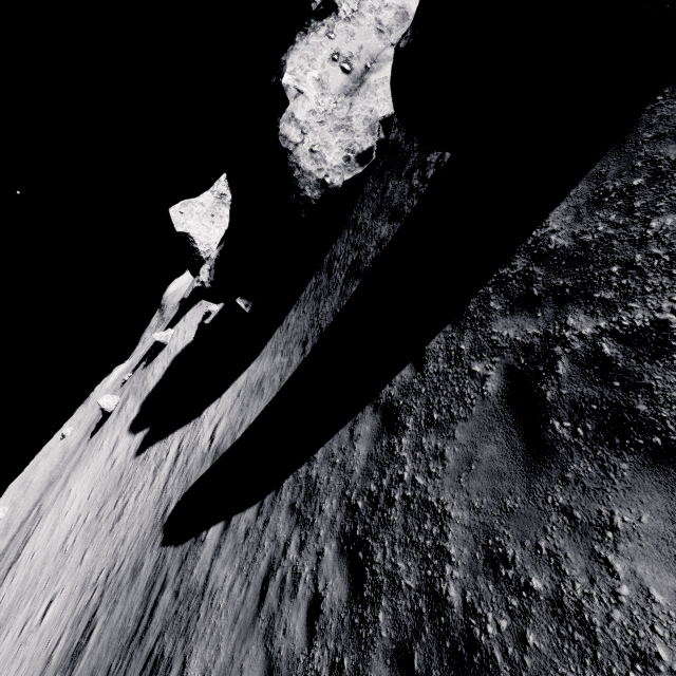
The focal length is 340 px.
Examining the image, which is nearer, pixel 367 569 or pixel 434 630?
pixel 434 630

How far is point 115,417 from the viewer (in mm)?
33594

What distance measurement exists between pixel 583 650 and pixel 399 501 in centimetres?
241

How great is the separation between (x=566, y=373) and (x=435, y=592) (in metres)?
2.49

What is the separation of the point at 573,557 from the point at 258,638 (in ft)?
17.8

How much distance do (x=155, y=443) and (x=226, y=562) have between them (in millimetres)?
18965

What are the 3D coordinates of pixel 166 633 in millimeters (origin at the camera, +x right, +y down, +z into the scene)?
(-4475, 7697, 8812)

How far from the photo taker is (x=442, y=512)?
3.74 m

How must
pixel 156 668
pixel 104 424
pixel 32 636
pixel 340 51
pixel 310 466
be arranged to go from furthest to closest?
pixel 104 424, pixel 32 636, pixel 340 51, pixel 156 668, pixel 310 466

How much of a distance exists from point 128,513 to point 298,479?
1802 cm

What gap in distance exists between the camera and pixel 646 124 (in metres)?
3.93

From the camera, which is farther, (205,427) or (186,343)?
(186,343)

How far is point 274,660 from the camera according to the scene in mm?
4914

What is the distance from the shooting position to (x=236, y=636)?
6.13m

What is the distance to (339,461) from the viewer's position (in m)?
6.36

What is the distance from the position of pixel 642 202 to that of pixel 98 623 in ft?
67.8

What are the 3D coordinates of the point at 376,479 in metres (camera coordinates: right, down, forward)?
(0.59, 2.14, 5.13)

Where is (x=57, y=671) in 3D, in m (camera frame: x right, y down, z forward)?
(-11.45, 13.61, 13.80)

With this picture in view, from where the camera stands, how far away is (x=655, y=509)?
223cm

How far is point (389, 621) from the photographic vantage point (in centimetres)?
362

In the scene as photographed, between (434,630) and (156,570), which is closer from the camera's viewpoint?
(434,630)

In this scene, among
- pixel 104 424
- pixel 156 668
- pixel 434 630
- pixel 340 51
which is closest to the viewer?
pixel 434 630

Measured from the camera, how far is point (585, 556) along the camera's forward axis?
241cm
